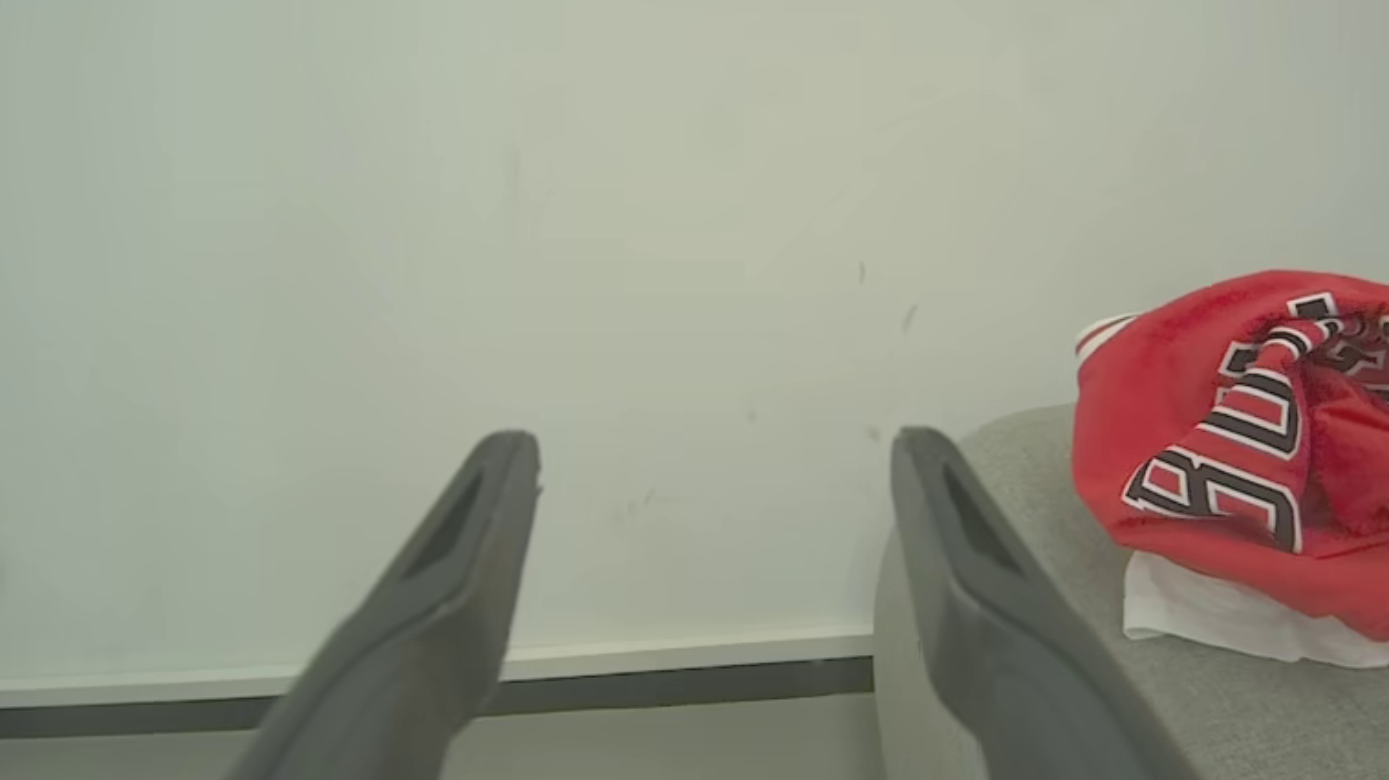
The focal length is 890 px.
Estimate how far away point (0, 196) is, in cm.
62.7
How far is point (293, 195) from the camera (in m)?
0.622
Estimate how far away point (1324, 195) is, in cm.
59.8
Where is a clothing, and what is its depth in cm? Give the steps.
Location: (1302, 460)
Endpoints: (1339, 277), (1339, 619)
Size in the image = 619 − 277 = 342 px
Real size ≈ 11.2 cm
Distance = focal length × real size ÷ size in the image = 890 × 11.2 ÷ 342 = 29.1 cm
